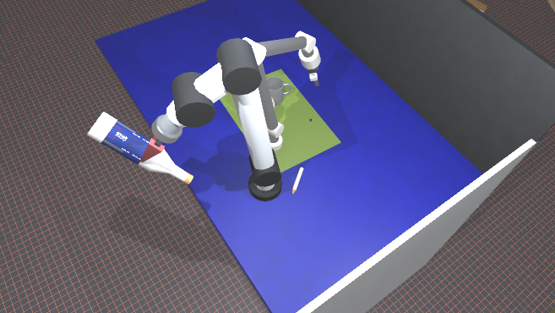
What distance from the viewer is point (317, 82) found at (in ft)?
5.37

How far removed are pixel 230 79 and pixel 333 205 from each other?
711 millimetres

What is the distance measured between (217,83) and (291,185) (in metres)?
0.65

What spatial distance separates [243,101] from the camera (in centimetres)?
107.3

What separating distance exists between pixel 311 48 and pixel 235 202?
23.94 inches

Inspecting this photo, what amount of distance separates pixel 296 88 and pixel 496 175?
2.912 ft

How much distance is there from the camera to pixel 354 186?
154.5 cm

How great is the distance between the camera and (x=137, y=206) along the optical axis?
2.50 meters

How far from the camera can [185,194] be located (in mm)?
2546

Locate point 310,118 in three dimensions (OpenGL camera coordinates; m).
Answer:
(0.138, 0.161, -1.723)

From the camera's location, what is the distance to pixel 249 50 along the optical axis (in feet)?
3.28

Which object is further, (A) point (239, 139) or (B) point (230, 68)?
(A) point (239, 139)

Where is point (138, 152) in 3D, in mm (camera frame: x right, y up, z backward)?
(-379, 11, -1163)

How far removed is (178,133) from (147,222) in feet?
4.84

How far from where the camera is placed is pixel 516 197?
2562 mm

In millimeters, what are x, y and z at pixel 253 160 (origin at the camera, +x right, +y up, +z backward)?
(-75, -12, -1333)

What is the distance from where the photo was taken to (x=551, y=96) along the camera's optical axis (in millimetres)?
1193

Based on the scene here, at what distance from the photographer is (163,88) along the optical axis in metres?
1.80

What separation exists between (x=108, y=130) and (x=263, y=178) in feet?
1.62
